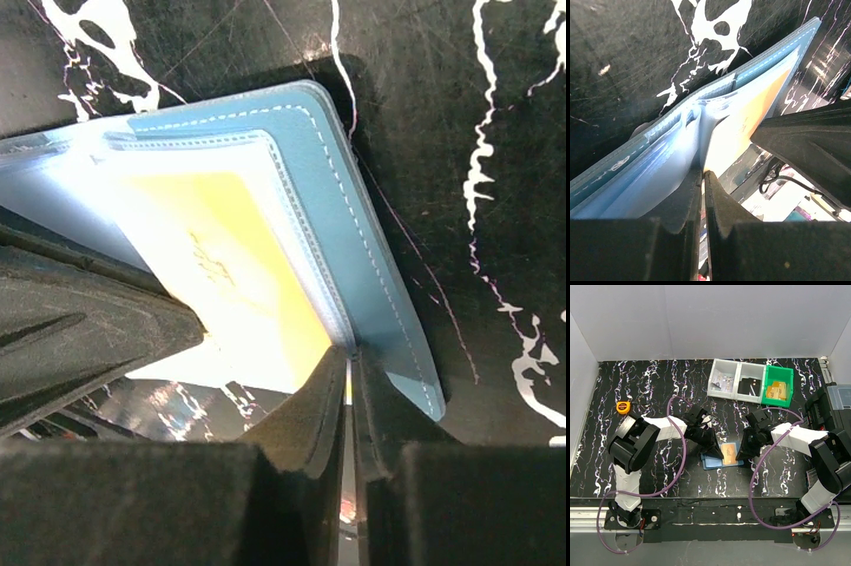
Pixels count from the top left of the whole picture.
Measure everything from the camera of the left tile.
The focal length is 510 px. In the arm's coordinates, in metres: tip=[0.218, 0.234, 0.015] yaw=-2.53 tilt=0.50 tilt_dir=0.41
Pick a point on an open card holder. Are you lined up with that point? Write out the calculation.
Open card holder: at (343, 223)
Spot straight below the gripper: (356, 341)
Offset right in the picture ≈ -0.001 m
Offset up in the picture ≈ 0.048 m
Picture right, in the arm's axes = (cos(yaw), sin(yaw)) = (cos(-2.53), sin(-2.53)) = (-0.819, -0.574)
Picture up, in the arm's axes = (-sin(yaw), cos(yaw)) = (0.574, -0.819)
Move = offset right × picture right + offset up × picture up = -0.001 × (-0.819, -0.574) + 0.048 × (0.574, -0.819) = (0.028, -0.039) m
New position = tip + move = (0.218, 0.234) + (0.028, -0.039) = (0.246, 0.195) m
Distance to move = √(0.028² + (-0.039)²) = 0.048 m
Lined up (within 0.02 m)? 0.048 ≥ 0.02, so no
